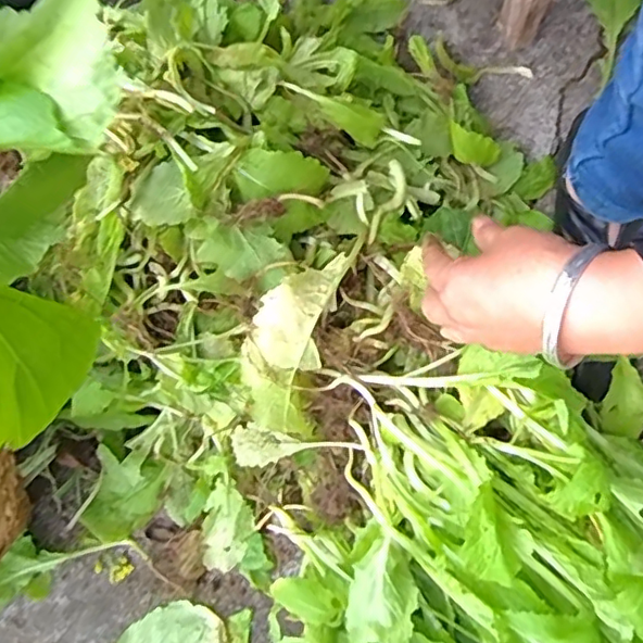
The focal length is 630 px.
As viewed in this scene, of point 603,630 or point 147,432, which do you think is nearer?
point 603,630

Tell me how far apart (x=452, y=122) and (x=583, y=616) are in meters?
0.385

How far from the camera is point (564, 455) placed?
0.388m

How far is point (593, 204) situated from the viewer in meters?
0.427

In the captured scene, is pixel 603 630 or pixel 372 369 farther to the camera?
pixel 372 369

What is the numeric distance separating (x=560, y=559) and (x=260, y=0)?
48.1 centimetres

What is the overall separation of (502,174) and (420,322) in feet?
0.594

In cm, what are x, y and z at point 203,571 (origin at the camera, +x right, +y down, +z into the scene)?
(-9.2, 19.7, 49.4)

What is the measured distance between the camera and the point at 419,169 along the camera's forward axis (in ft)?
1.708

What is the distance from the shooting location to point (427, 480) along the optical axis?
0.424 meters

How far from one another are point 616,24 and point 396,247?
1.054 ft

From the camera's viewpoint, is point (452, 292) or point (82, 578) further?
point (82, 578)

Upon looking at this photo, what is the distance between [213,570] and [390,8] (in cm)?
52.3

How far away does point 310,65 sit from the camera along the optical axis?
0.510 metres

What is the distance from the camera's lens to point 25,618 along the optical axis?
1.662 feet

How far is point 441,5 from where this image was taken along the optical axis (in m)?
0.608

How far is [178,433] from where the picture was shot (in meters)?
0.491

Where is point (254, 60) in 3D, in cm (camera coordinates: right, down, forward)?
(-5.1, -20.2, 49.1)

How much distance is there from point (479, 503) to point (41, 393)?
243 millimetres

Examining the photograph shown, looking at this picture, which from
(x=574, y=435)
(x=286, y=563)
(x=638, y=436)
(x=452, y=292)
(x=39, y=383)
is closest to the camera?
(x=39, y=383)

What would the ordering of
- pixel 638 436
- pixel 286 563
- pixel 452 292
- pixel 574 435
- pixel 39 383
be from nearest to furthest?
1. pixel 39 383
2. pixel 452 292
3. pixel 574 435
4. pixel 638 436
5. pixel 286 563

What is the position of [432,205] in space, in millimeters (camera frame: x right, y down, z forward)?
(93, -96, 520)

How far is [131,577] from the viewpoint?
507 millimetres
